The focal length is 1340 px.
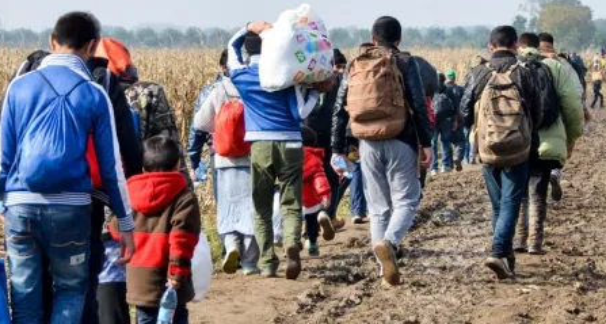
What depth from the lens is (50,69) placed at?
6.43 meters

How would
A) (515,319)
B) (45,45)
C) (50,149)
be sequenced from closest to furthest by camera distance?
(50,149) < (515,319) < (45,45)

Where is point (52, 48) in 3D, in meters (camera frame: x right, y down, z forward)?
(-1.23, -0.56, 6.60)

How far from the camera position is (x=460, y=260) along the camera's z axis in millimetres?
11707

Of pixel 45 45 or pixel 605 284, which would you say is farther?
pixel 45 45

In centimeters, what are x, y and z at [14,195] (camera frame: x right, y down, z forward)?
(-137, 16, 641)

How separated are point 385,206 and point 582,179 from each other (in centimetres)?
1012

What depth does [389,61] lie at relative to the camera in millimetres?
9933

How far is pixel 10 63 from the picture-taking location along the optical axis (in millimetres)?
23130

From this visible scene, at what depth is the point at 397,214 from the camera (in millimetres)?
9910

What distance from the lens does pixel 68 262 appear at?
648 centimetres

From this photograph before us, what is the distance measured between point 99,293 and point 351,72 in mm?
3151

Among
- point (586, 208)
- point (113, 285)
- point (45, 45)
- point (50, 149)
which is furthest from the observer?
point (45, 45)

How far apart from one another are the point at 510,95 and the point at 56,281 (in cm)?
486

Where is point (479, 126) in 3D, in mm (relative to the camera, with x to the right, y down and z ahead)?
(1388, -278, 10492)

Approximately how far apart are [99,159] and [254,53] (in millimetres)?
3903

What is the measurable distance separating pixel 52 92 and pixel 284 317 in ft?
11.1

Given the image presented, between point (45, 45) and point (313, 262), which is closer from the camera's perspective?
point (313, 262)

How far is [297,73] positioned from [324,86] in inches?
15.3

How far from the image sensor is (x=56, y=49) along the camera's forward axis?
6.59 metres

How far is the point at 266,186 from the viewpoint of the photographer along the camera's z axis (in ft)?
34.1

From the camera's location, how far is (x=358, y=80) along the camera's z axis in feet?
32.7

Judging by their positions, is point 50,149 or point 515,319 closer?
point 50,149
